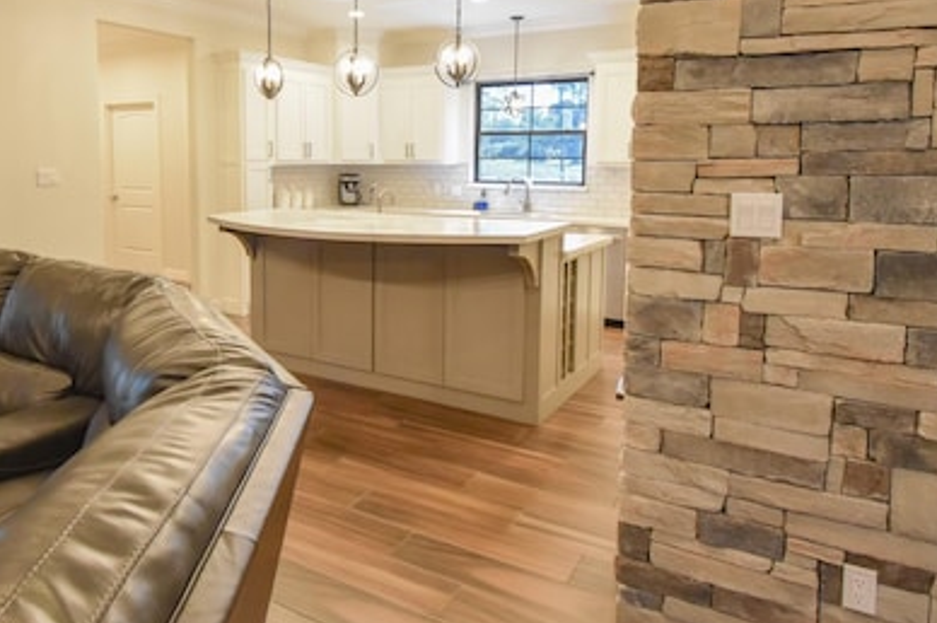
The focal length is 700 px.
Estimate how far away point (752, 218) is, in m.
1.740
